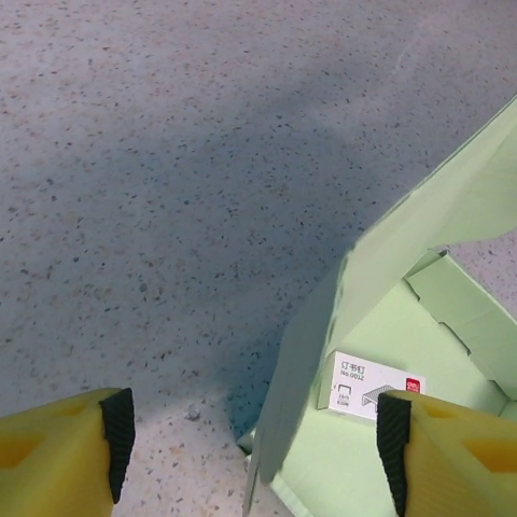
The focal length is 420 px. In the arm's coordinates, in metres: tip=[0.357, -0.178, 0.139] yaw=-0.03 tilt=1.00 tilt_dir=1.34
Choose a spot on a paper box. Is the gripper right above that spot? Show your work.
Paper box: at (400, 295)
Where the gripper would land: (174, 450)
Gap right in the image ≈ 0.133 m
Gap up in the image ≈ 0.094 m
Image right, in the arm's axes = (cos(yaw), sin(yaw)) = (cos(-0.03), sin(-0.03)) = (1.000, -0.030)
Image up, in the arm's axes = (-sin(yaw), cos(yaw)) = (0.030, 1.000)
Move = gap right × image right + gap up × image up = 0.133 × (1.000, -0.030) + 0.094 × (0.030, 1.000) = (0.136, 0.090) m
New position = tip + move = (0.357, -0.178) + (0.136, 0.090) = (0.493, -0.088) m
Distance to move = √(0.136² + 0.090²) = 0.163 m
Lined up (within 0.02 m)? 0.163 ≥ 0.02, so no
